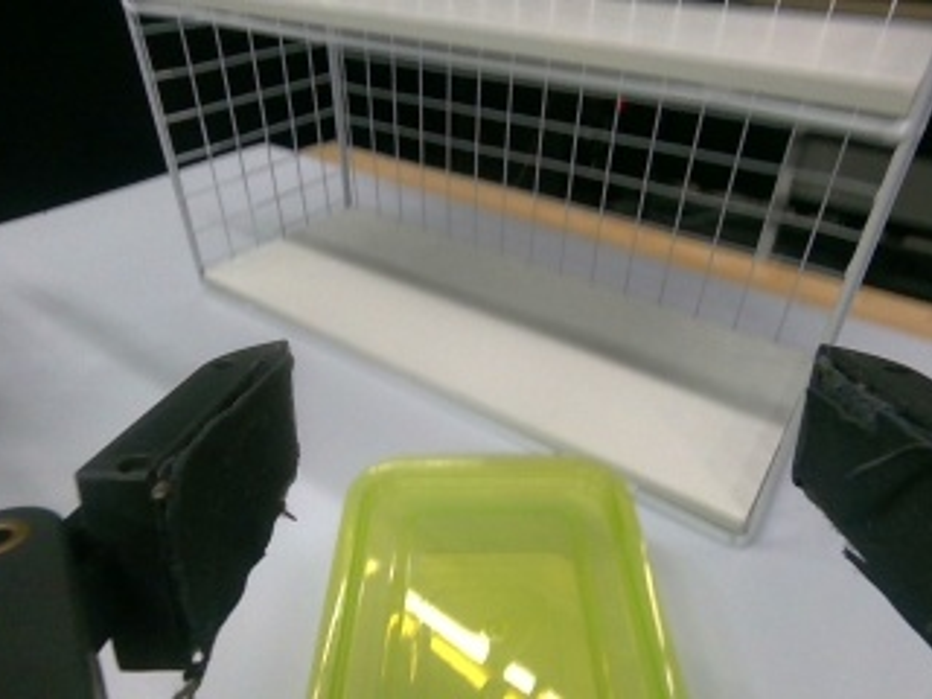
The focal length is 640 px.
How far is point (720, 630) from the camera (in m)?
0.256
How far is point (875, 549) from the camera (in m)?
0.076
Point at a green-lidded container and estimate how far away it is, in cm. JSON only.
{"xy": [490, 604], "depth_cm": 26.0}
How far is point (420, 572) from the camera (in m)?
0.270
